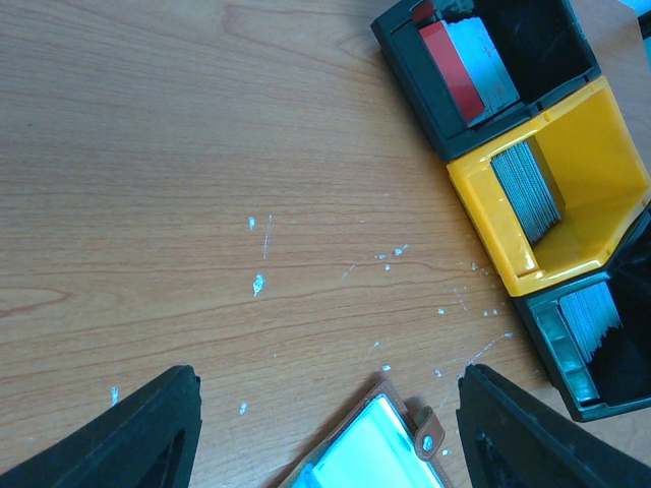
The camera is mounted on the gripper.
Input: Which has the larger distance to the camera, the point at x=56, y=200 or the point at x=282, y=437? Answer in a sentence.
Output: The point at x=282, y=437 is the farther one.
Input: Is the distance from the camera to the point at x=161, y=38 smaller than the distance from the camera to the point at x=510, y=409? True or false?
Output: false
Input: how far the point at x=510, y=409 from the point at x=161, y=38
Answer in a sentence.
Output: I get 0.266 m.
Input: How far does the point at x=298, y=130 lie from the point of view of this shot? Tell me briefly.
Output: Roughly 0.277 m.
Input: how far away is the point at x=56, y=127 from the camera in this shot
Tell me briefly.
Output: About 0.204 m from the camera.
